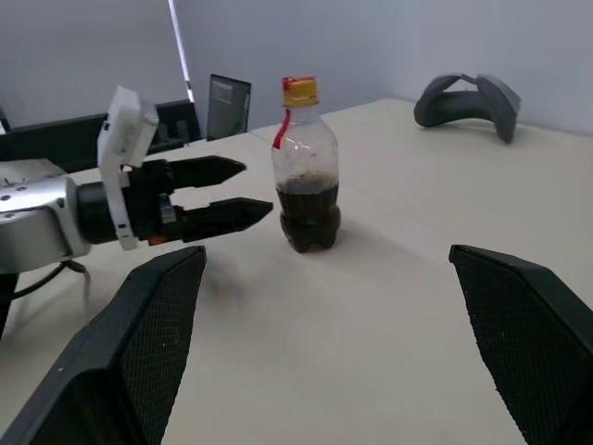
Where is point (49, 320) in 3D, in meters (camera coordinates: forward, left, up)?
(0.325, 0.217, -0.089)

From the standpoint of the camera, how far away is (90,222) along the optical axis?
0.28 m

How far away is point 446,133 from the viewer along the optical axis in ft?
2.15

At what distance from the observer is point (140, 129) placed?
0.24m

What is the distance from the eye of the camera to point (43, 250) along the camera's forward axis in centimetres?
26.3

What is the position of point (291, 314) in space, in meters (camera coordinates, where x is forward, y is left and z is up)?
(0.303, 0.001, -0.078)

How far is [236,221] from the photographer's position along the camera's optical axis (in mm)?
314

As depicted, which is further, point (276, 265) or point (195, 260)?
point (276, 265)

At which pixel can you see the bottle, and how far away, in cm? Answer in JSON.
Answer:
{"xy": [305, 177], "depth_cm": 32.6}

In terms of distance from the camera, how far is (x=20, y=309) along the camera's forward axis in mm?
341

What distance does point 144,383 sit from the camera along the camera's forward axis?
2.50 inches

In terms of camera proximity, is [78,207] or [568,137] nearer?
[78,207]

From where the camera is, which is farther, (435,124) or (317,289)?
(435,124)

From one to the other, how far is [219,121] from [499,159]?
0.73m

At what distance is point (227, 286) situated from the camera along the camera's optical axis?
1.129ft

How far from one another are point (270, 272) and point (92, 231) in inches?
6.19

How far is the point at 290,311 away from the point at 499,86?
0.47 metres

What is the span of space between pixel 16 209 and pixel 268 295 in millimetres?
199
